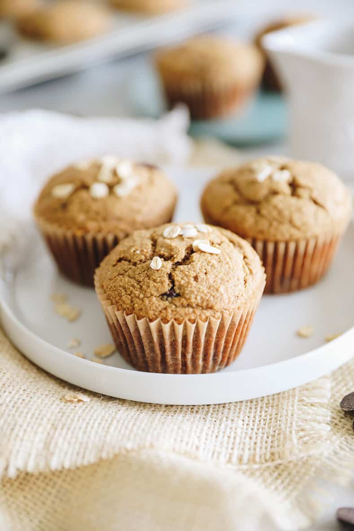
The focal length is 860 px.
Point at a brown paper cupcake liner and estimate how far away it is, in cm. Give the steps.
Location: (177, 339)
Endpoints: (112, 336), (244, 341)
Apparent size = √((244 − 112)² + (341 − 336)²) = 132 px
Physical size ≈ 5.6 cm
Depth = focal length × physical size / apparent size = 860 × 5.6 / 132 = 36.5 cm
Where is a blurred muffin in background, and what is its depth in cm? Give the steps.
Location: (210, 74)
Endpoints: (160, 77), (262, 71)
Apparent size = √((262 − 160)² + (77 − 71)²) = 102 px
Physical size ≈ 7.0 cm
Depth = focal length × physical size / apparent size = 860 × 7.0 / 102 = 59.0 cm
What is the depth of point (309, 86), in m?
0.480
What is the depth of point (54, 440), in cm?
33.6
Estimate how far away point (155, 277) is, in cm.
36.1
